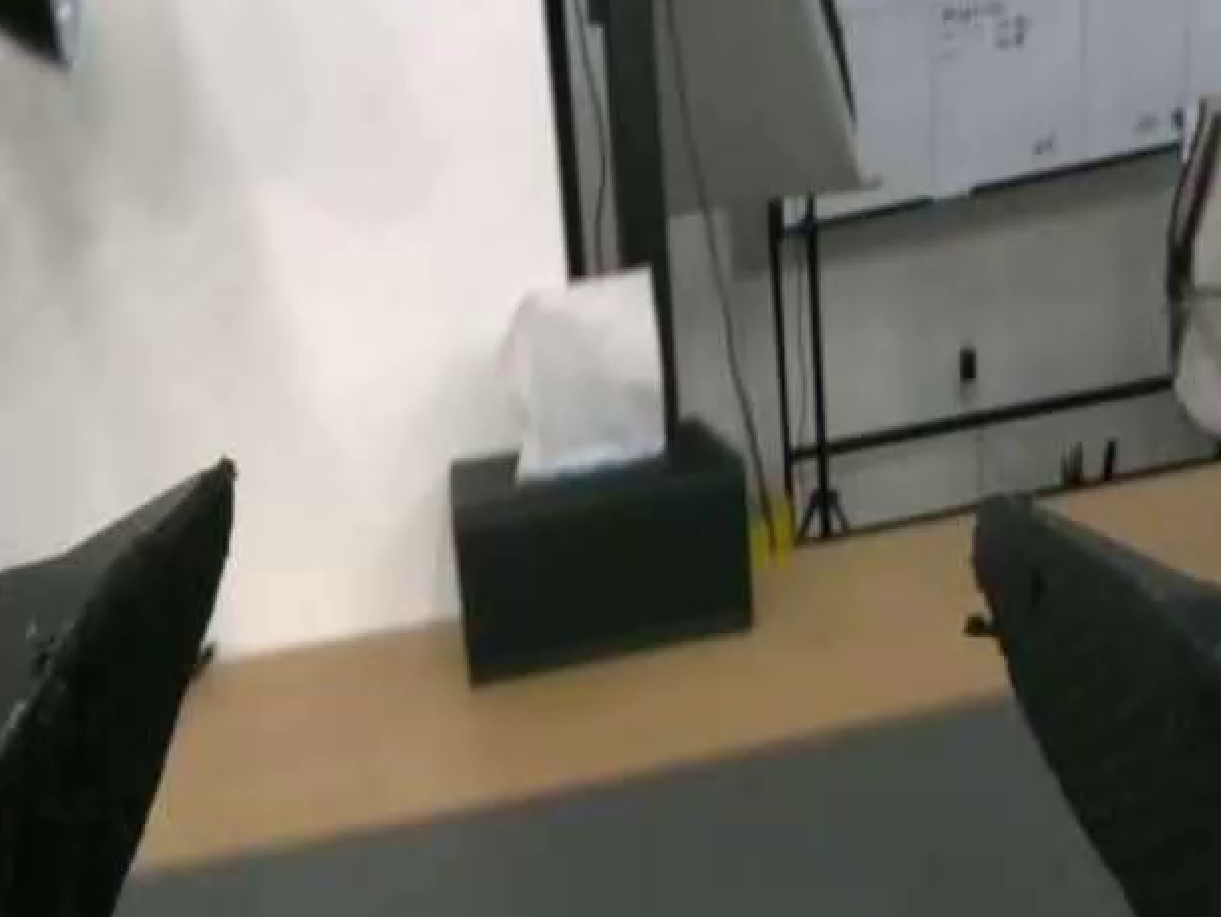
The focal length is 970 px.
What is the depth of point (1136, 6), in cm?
273.9
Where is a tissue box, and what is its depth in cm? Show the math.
Location: (629, 557)
Edges: (461, 574), (747, 524)
Span in the image = √((747 − 461)² + (574 − 524)²) = 290 px
Real span ≈ 19.6 cm
Distance from the camera = focal length × real span ÷ span in the image = 970 × 19.6 ÷ 290 = 65.6 cm
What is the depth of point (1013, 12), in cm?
271.0
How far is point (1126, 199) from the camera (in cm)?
291.3
